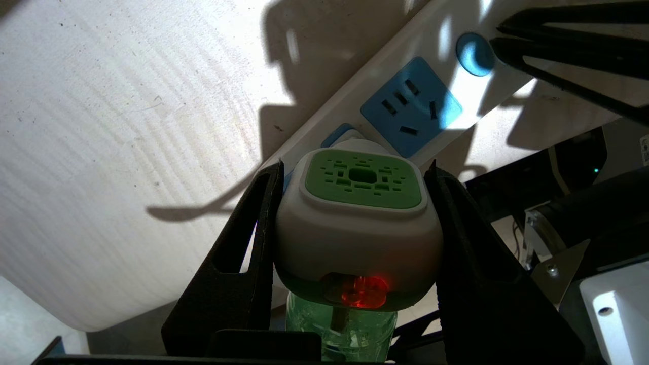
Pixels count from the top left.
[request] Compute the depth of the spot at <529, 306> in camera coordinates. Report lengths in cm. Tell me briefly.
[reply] Close to 7.4 centimeters.
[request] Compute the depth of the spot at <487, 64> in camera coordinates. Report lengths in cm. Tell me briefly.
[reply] Close to 13.7 centimeters.
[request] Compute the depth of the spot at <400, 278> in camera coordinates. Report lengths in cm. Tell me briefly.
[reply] Close to 9.3 centimeters.
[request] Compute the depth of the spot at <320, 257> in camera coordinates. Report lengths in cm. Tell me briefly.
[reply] Close to 9.3 centimeters.
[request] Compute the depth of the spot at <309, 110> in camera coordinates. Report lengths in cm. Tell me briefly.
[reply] Close to 18.4 centimeters.
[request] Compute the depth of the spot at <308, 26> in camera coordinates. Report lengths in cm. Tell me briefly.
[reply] Close to 16.3 centimeters.
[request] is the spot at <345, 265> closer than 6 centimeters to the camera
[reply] nope
